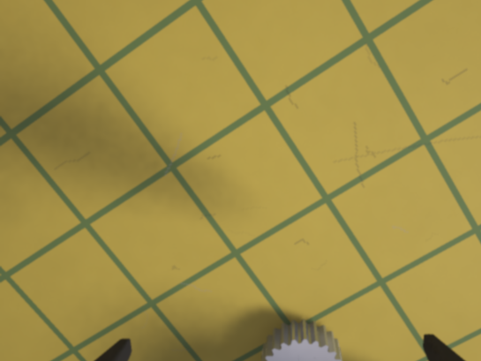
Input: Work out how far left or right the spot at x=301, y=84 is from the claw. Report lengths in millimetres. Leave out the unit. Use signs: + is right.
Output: 9
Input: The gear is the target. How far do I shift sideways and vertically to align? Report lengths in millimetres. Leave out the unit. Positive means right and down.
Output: (10, 35)
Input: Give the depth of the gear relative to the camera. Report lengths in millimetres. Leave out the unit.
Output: 170
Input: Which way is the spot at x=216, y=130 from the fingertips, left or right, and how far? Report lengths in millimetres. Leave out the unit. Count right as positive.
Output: -24
